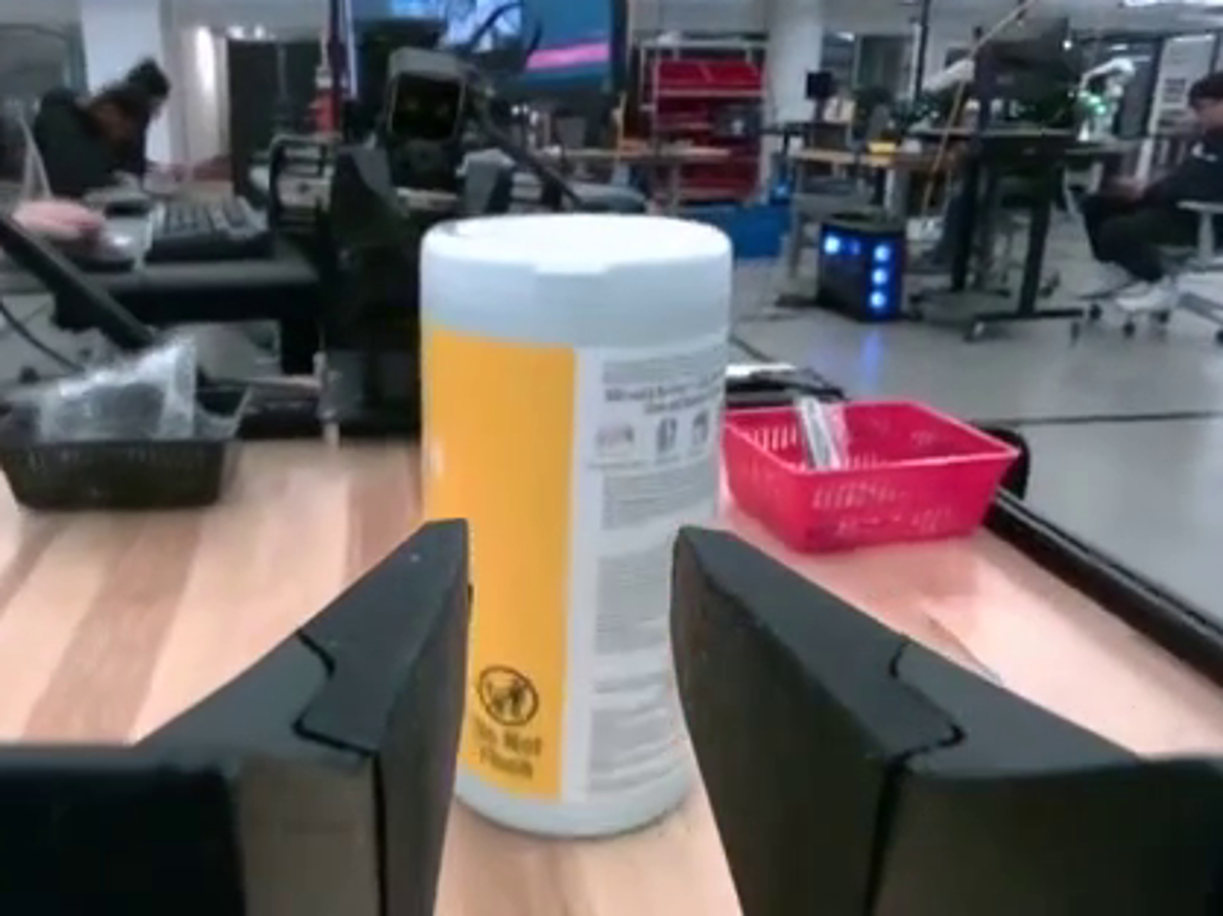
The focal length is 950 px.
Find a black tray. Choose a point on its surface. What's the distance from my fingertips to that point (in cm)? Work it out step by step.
Where the fingertips would meet: at (573, 554), depth: about 10.9 cm
Black tray: at (80, 475), depth: about 60.5 cm
Forward = object depth - fingertip depth = 60.5 - 10.9 = 49.6 cm
Right of the fingertips: about -26.7 cm
Down from the fingertips: about 3.5 cm
Distance = sqrt(forward^2 + right^2 + down^2) = sqrt(49.6^2 + (-26.7)^2 + 3.5^2) = 56.4 cm
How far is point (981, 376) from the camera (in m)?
4.054
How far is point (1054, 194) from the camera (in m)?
4.874
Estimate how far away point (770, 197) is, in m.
5.838
